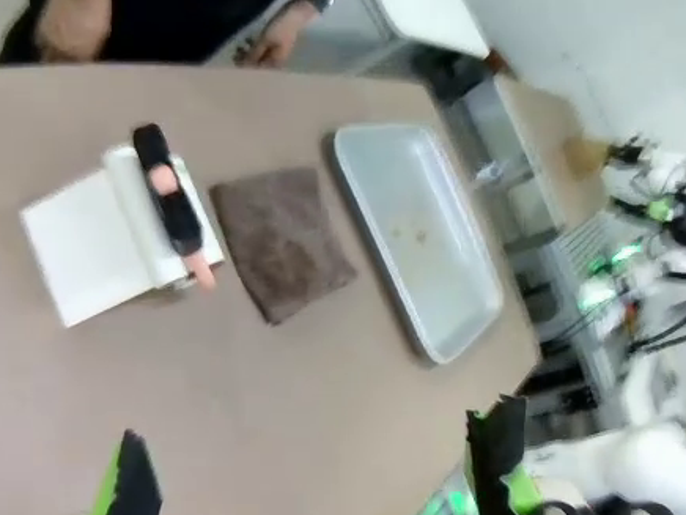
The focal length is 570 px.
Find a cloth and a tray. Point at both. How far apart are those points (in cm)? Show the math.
Cloth: at (290, 263), depth ≈ 62.3 cm
Tray: at (409, 200), depth ≈ 88.4 cm
Difference across the image ≈ 20.9 cm
Depth difference = 88.4 - 62.3 = 26.1 cm
Distance = √(difference across the image² + depth difference²) = √(20.9² + 26.1²) = 33.4 cm
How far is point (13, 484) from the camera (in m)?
0.35
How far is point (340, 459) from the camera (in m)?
0.60
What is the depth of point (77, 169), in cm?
47.2
